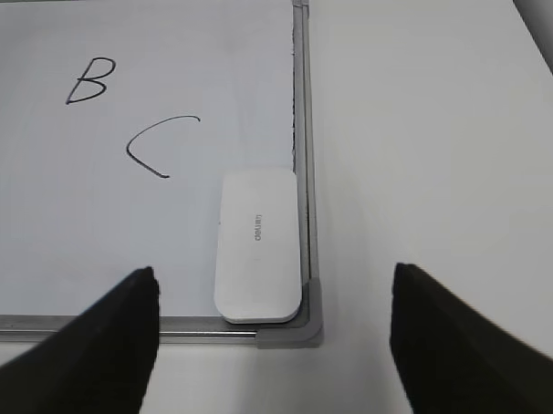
How long is a straight line from the fingertips to the white eraser at (258, 247)?
A. 0.08 metres B. 0.05 metres C. 0.13 metres D. 0.22 metres
D
